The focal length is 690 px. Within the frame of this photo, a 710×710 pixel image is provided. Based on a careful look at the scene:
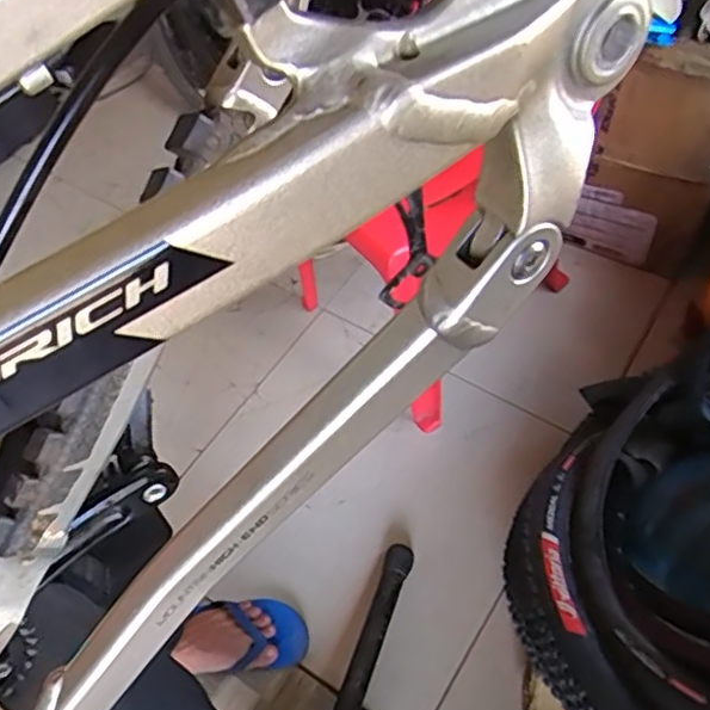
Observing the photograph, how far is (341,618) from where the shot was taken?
1.10m

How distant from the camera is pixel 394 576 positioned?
3.589ft

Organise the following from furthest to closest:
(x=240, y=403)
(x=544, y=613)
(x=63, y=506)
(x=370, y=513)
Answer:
1. (x=240, y=403)
2. (x=370, y=513)
3. (x=544, y=613)
4. (x=63, y=506)

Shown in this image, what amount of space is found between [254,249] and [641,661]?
1.860 ft

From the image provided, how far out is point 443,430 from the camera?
1.26 meters

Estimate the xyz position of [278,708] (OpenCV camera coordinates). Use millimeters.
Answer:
(-116, 536, 1042)

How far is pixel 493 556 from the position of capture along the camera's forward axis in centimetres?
108.4

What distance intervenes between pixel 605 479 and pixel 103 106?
5.195 ft

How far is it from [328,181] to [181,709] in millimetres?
523

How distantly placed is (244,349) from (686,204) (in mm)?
863

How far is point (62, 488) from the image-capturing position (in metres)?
0.35

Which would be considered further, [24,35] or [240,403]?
[240,403]

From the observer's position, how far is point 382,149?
6.00 inches

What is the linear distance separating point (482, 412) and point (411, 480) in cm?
18.9

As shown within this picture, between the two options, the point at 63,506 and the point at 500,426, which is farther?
the point at 500,426

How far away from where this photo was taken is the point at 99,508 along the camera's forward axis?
423 millimetres

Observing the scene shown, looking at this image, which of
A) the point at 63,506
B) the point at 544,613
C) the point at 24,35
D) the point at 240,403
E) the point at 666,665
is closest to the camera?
the point at 24,35

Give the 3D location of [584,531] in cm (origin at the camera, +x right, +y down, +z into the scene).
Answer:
(24.7, 19.0, 73.4)

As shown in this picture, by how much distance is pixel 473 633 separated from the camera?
103.4cm

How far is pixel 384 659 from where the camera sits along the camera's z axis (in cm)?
104.4

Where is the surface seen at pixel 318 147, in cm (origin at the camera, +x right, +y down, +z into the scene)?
(-0.8, -4.4, 14.7)

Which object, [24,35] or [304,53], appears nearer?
[304,53]

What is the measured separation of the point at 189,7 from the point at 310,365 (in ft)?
3.33
